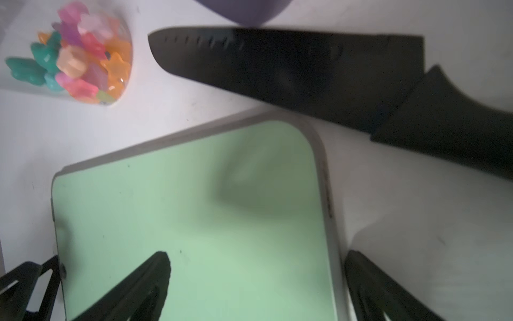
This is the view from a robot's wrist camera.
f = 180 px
Determine if the end effector, advanced 10 cm along its pointing direction, would still be short of the purple mug @ 244,11.
No

If I want the jaws centered on the purple mug @ 244,11 vertically in the wrist view, how far up or down do I go, in cm?
Up 11.5 cm

Tell me whether the knife @ 291,72 is left or right of the end effector.
Right

Is moving up or moving down in the wrist cam view what aims the gripper at the knife @ 291,72?
Up

Tell me how far into the scene the knife @ 291,72 sits, measured from the camera. I need it in cm.
10.3 cm

My fingers vs the purple mug @ 244,11: how far apart, left to right, in cm?
Left 0.8 cm

